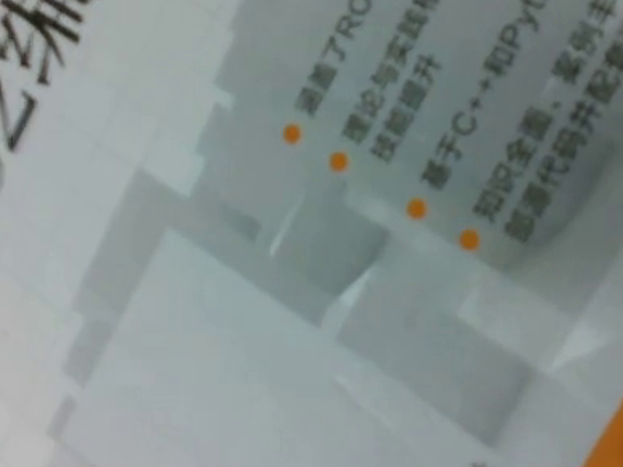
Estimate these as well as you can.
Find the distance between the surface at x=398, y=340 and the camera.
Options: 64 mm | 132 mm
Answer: 132 mm
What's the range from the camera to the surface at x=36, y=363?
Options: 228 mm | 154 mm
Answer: 154 mm
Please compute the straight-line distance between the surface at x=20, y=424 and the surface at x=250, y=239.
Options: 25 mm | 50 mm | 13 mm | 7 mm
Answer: 50 mm
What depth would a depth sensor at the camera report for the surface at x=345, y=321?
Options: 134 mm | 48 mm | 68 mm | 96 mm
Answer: 134 mm
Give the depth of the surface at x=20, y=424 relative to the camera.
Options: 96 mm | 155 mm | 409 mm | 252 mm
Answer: 155 mm
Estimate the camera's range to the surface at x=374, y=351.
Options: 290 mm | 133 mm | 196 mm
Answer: 133 mm
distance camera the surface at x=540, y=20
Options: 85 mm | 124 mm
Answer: 124 mm
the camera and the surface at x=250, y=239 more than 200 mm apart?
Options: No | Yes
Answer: No
